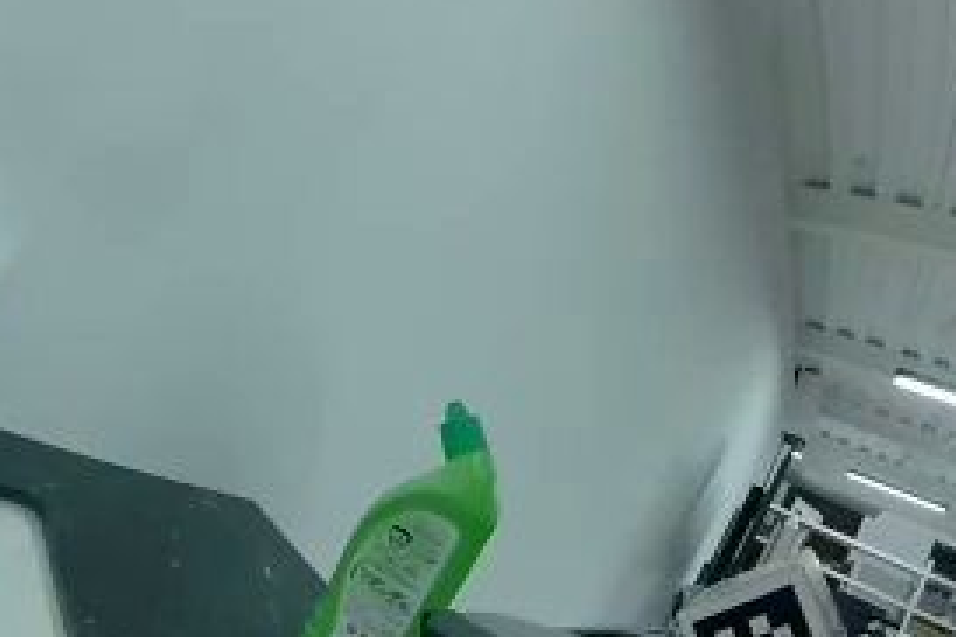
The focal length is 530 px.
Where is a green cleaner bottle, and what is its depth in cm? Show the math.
Location: (414, 540)
Opposite edges: (363, 515), (465, 582)
Size in the image = sqrt((465 - 363)**2 + (582 - 515)**2) = 122 px
Actual size ~ 8.4 cm
Distance from the camera = focal length * actual size / size in the image = 530 * 8.4 / 122 = 36.5 cm
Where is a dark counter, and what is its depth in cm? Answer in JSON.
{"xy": [173, 568], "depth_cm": 40.3}
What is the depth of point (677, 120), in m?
1.166
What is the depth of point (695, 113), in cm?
122.0
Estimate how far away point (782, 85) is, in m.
1.683
